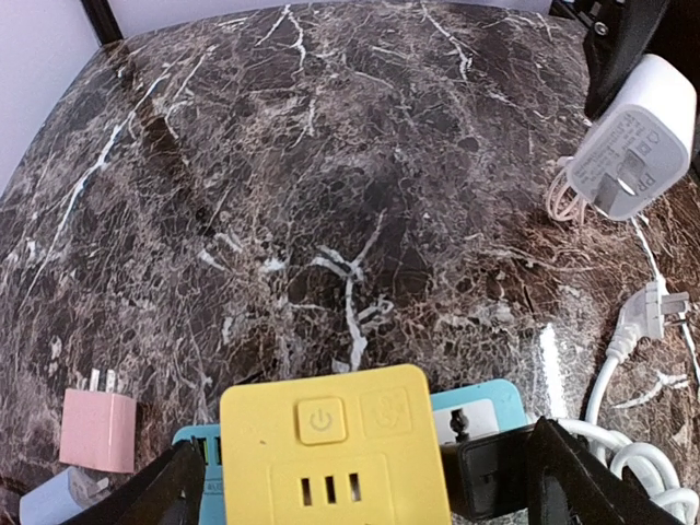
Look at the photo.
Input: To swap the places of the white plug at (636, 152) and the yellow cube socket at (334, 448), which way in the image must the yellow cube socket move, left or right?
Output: Right
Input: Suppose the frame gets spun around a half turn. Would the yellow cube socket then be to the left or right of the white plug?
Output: Right
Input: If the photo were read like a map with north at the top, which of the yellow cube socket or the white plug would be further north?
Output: The white plug
